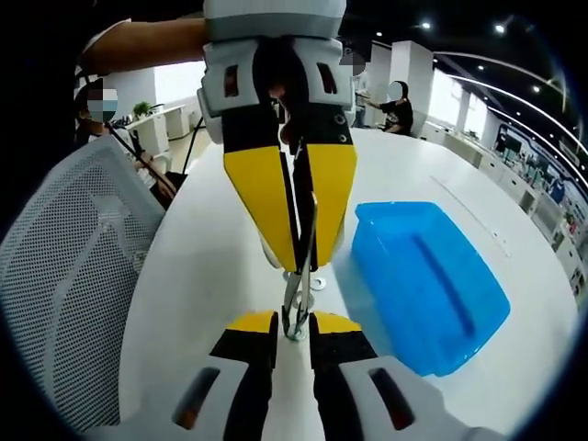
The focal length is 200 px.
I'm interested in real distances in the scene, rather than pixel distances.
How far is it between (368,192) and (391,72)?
4.681m

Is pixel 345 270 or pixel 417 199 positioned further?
pixel 417 199

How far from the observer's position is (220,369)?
48 millimetres

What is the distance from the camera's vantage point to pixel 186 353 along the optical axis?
0.110 metres

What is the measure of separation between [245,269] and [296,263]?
124 millimetres

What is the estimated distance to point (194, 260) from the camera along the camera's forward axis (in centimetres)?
18.3

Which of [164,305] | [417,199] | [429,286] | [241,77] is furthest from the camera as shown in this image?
[417,199]

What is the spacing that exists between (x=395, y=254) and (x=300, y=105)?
7.43 inches

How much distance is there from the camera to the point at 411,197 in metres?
0.308

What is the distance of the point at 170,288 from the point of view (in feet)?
0.505

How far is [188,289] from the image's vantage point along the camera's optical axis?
0.512 ft

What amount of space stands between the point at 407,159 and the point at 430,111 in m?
4.773

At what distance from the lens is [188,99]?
3241 millimetres

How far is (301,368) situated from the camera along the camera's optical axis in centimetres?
11.3

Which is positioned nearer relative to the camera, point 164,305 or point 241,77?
point 241,77

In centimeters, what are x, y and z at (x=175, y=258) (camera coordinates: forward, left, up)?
(18.3, 13.2, -3.7)

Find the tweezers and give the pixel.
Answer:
[294,298]

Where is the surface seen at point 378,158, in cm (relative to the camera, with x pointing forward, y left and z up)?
(44.9, -21.0, 17.0)
